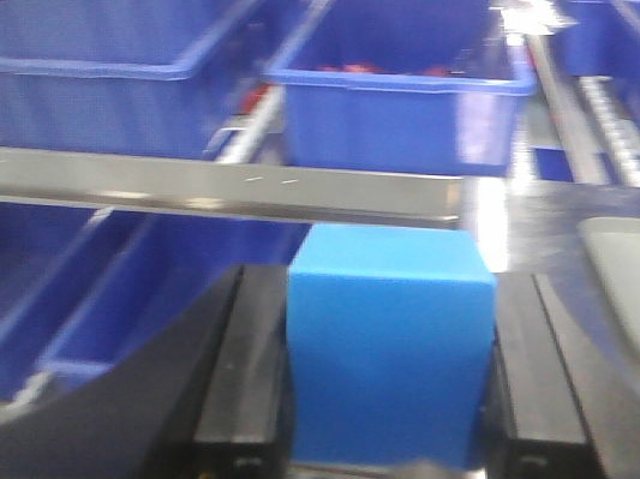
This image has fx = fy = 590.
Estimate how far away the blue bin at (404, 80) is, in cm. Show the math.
Real span ≈ 34.9 cm
Opposite edges: (268, 74), (533, 87)
Apparent span = √((533 - 268)² + (87 - 74)²) = 265 px
Distance from the camera = focal length · real span / apparent span = 590 · 34.9 / 265 = 77.7 cm
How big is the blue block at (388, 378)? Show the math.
Real span ≈ 4.4 cm
Opposite edges: (385, 465), (394, 229)
Apparent span = √((394 - 385)² + (465 - 229)²) = 236 px
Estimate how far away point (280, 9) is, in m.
1.258
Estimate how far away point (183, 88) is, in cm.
84.2
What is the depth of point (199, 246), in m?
1.269
